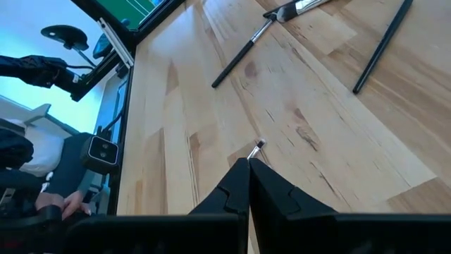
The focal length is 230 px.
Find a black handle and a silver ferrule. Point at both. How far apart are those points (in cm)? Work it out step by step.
Black handle: at (248, 46), depth ≈ 31.6 cm
Silver ferrule: at (270, 20), depth ≈ 32.0 cm
Difference across the image ≈ 4.9 cm
Depth difference = 32.0 − 31.6 = 0.4 cm
Total distance = √(difference across the image² + depth difference²) = √(4.9² + 0.4²) = 4.9 cm
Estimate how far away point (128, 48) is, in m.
0.643
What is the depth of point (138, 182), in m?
0.311
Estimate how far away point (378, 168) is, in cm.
15.5
